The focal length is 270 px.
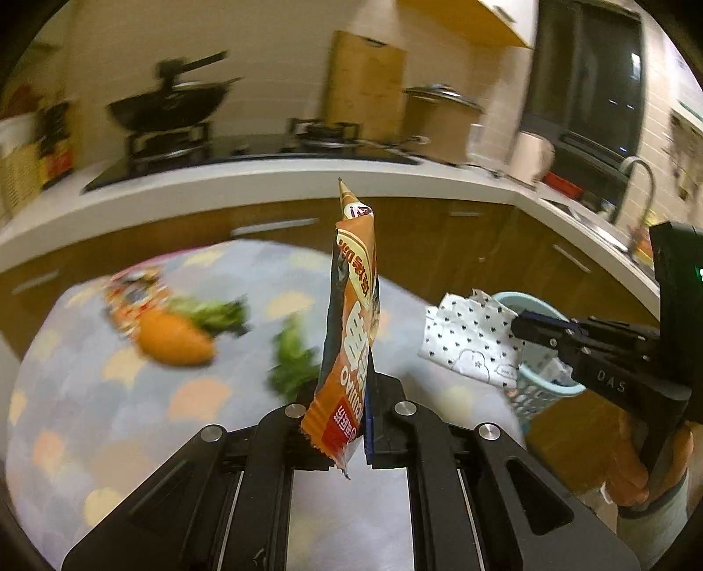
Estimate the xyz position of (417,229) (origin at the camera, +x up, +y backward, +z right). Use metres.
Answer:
(0.146, -0.612, 0.156)

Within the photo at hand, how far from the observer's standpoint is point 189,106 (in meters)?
0.38

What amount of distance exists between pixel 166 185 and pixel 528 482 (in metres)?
0.43

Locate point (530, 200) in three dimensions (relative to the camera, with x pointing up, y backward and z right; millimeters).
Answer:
(284, -667, 554)

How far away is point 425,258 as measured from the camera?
2.296 feet

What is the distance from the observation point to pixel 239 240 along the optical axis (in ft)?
1.25

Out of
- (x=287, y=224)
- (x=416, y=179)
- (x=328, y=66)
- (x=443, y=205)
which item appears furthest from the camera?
(x=328, y=66)

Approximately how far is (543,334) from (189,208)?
432 millimetres

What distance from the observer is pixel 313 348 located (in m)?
0.26

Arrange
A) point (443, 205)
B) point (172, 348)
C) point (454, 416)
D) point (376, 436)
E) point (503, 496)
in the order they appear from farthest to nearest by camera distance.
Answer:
point (443, 205)
point (454, 416)
point (172, 348)
point (376, 436)
point (503, 496)

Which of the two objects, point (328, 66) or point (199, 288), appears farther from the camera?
point (328, 66)

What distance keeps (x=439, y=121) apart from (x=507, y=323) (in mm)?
708

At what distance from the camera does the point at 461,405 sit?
0.772 ft

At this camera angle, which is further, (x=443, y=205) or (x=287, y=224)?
(x=443, y=205)

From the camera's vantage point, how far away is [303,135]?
619mm

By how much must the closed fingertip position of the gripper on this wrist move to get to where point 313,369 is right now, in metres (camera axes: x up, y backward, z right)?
(-0.033, -0.100, -0.033)

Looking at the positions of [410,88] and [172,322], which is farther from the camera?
[410,88]

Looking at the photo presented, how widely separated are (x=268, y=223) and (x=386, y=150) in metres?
0.43

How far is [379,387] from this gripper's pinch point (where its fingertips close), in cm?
4.0

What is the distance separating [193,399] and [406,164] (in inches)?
23.46

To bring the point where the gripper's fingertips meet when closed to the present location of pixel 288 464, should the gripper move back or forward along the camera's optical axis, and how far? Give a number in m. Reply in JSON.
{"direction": "back", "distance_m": 0.070}

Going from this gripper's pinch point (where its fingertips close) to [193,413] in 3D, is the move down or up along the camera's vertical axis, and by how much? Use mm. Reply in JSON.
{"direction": "down", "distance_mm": 67}

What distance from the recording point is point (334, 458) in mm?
68

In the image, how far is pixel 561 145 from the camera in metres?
0.90

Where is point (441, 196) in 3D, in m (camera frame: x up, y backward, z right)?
(0.218, -0.564, 0.206)

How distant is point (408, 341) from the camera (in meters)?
0.29

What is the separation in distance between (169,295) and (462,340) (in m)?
0.31
